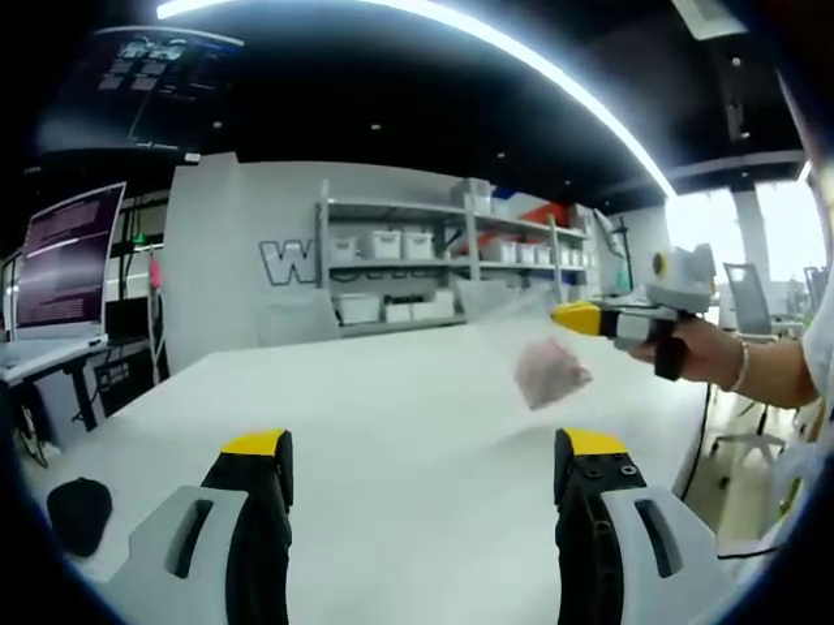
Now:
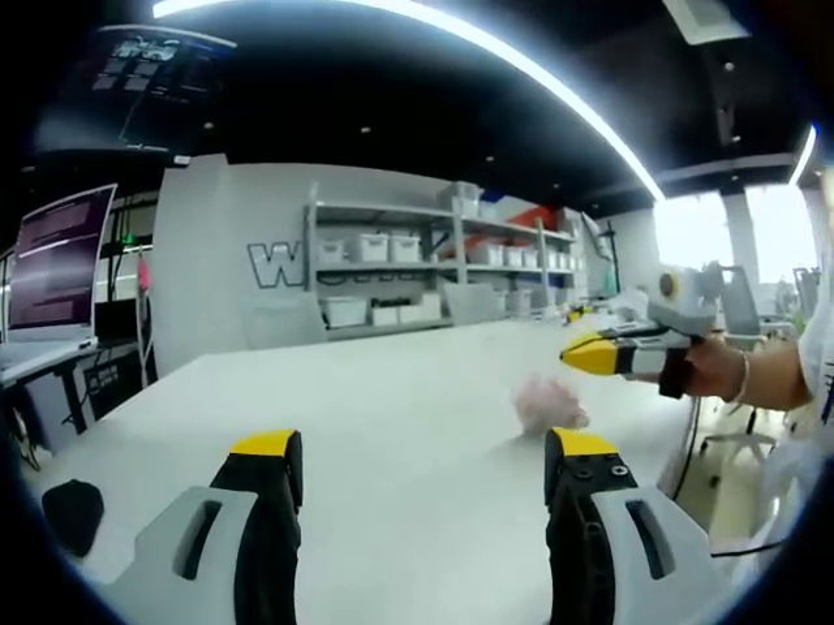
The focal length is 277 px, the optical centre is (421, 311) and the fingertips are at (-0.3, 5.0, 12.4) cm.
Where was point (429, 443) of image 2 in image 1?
[439, 440]
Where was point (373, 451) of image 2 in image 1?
[383, 448]
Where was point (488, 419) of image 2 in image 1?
[494, 417]
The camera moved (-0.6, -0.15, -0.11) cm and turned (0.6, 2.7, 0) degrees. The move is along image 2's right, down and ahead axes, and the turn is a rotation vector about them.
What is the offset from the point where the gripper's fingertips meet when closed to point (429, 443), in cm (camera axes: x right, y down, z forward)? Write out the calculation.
In image 1: (439, 440)
Lens distortion: small
Without the rotation = (439, 440) rotated by (-0.6, -2.7, 0) degrees = (426, 443)
Shift in x = 426 - 429 = -3 px, too small to triangulate
Estimated depth ≈ 27.1 cm
Right of the camera ≈ 0.8 cm
Down from the camera ≈ 14.0 cm
Offset = (right, down, depth) - fingertips = (0.8, 14.0, 27.1) - (-0.3, 5.0, 12.4) = (1.1, 9.0, 14.7) cm
Between the fingers? no
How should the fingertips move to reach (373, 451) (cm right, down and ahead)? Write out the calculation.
In image 1: (383, 448)
Lens distortion: small
Without the rotation = (383, 448) rotated by (-0.6, -2.7, 0) degrees = (369, 453)
Shift in x = 369 - 373 = -4 px, too small to triangulate
Estimated depth ≈ 25.8 cm
Right of the camera ≈ -5.0 cm
Down from the camera ≈ 14.5 cm
Offset = (right, down, depth) - fingertips = (-5.0, 14.5, 25.8) - (-0.3, 5.0, 12.4) = (-4.7, 9.5, 13.4) cm
Between the fingers? no
